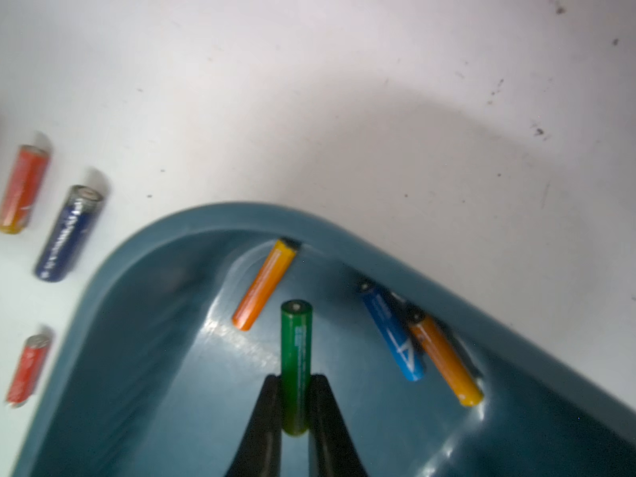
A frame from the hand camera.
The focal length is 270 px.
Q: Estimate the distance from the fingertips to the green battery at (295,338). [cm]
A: I'd put it at 2.4 centimeters.
